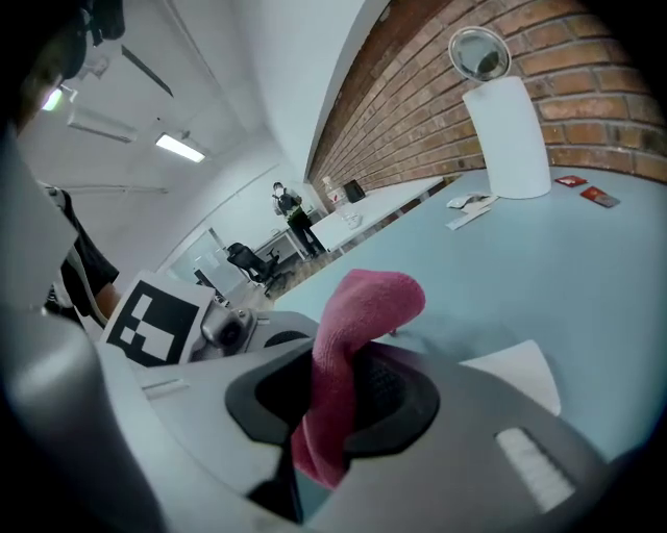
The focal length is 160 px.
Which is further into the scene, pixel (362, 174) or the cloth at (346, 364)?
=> Pixel (362, 174)
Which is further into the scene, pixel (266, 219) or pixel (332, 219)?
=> Pixel (266, 219)
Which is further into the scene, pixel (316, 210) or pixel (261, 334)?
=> Pixel (316, 210)
